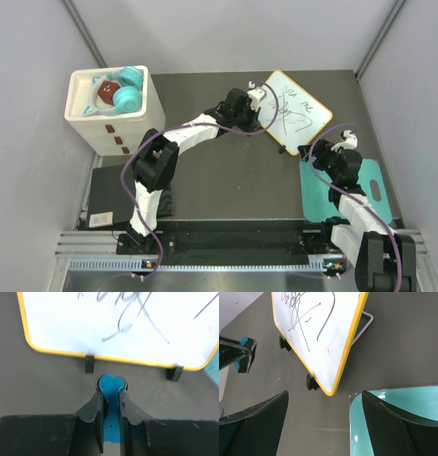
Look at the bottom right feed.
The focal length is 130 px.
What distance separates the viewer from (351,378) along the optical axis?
0.23 meters

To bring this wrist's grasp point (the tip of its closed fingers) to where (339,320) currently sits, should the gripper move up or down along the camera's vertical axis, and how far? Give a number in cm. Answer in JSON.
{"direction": "up", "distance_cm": 8.3}

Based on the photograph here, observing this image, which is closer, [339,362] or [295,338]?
[339,362]

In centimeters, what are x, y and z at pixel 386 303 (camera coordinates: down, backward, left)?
(-12.3, -23.0, -10.1)

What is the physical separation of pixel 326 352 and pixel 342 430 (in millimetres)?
128

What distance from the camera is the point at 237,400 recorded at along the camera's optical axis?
44.2 centimetres

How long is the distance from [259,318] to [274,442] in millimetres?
538

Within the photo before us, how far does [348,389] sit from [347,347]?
9.7cm

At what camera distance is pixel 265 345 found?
429mm

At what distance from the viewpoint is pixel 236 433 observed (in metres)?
0.06

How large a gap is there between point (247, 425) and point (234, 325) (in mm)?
762

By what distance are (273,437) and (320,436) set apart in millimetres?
148

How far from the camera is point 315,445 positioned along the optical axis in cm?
23.9

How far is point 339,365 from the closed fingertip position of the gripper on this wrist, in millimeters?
45

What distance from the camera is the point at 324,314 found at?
0.17m

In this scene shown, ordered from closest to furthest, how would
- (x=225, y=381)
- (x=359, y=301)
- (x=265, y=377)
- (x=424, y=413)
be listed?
(x=359, y=301) < (x=424, y=413) < (x=265, y=377) < (x=225, y=381)

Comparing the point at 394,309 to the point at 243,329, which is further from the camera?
the point at 243,329

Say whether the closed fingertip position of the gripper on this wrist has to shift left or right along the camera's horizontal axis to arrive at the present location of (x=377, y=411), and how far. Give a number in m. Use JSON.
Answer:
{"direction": "right", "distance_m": 0.041}

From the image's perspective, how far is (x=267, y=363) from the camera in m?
0.40

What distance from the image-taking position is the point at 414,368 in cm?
18.3

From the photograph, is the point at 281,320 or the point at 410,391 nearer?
the point at 410,391

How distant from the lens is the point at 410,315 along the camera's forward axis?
0.20m

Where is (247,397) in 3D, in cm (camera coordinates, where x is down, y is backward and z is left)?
(6.9, -41.2, 25.1)

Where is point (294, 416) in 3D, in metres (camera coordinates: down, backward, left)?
(0.088, -0.285, 0.073)

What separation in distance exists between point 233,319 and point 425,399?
2.846 feet

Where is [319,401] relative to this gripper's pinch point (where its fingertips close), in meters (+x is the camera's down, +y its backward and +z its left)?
(0.030, -0.109, 0.012)

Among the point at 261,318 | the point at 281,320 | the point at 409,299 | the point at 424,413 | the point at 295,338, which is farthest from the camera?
the point at 261,318
